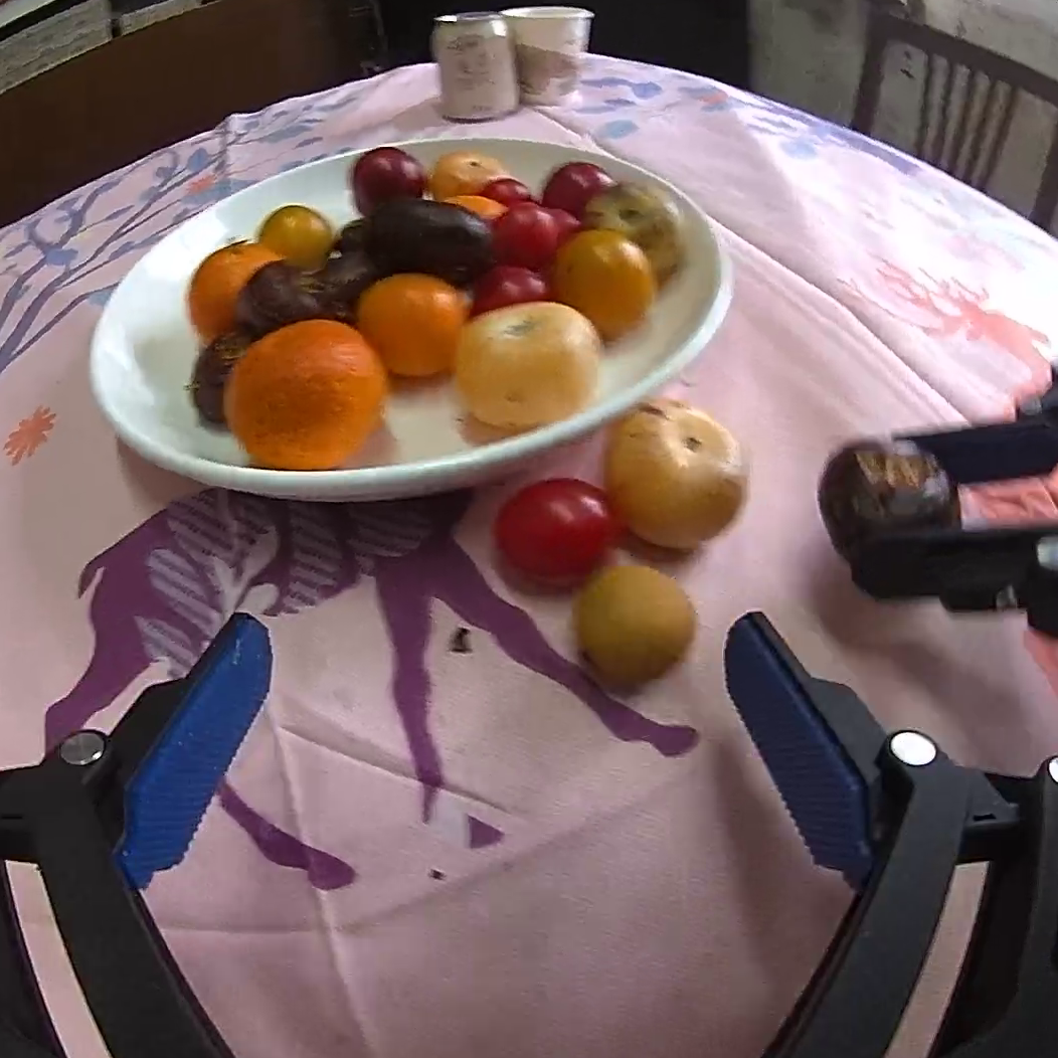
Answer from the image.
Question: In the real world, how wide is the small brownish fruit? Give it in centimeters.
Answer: 2.8 cm

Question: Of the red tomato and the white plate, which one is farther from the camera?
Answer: the white plate

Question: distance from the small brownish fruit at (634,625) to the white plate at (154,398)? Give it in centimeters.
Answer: 18.2 cm

